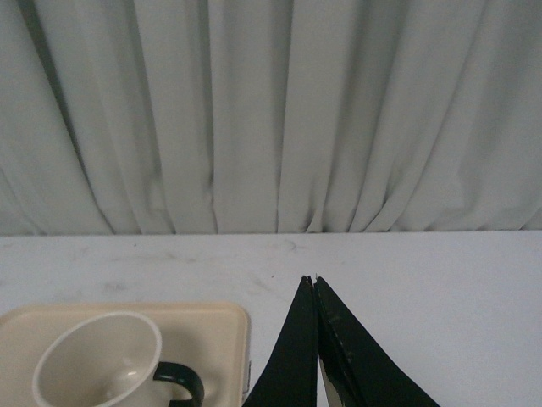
Operator: Along the viewing direction, how far away is point column 456, row 252?
Robot: Roughly 52.5 centimeters from the viewpoint.
Operator: What's the depth of point column 295, row 222 in this frame?
Robot: Estimated at 54.7 centimeters.
Operator: Is it point column 50, row 86 or point column 353, row 217 that's farther from the camera?
Robot: Point column 353, row 217 lies farther out.
